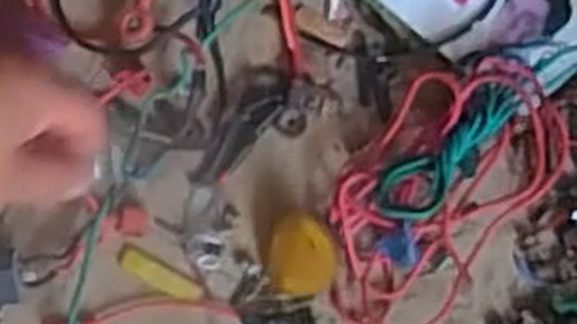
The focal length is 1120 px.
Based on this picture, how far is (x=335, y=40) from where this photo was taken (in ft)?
2.039

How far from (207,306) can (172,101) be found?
0.114 meters

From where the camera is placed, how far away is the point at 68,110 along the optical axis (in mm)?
491

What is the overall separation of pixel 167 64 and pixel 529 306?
23.2 centimetres

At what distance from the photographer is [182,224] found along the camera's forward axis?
59.0 centimetres

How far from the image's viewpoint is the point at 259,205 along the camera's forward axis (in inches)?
23.36

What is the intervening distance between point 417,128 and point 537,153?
0.210 feet

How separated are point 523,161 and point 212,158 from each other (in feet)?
0.550

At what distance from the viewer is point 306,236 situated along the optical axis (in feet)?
1.855

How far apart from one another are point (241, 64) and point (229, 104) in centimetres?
2.7

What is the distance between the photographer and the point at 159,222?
23.25 inches

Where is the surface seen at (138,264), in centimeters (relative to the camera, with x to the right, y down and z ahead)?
(-7.9, 5.4, 58.1)

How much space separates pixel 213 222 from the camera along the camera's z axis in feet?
1.918

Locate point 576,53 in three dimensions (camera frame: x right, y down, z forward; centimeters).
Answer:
(14.7, -5.6, 58.3)

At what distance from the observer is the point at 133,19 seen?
1.949 feet

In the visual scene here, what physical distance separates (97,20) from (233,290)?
0.168 metres

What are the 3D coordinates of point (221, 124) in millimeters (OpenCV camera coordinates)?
(-36, -20, 599)

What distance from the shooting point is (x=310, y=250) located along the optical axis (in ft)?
1.884
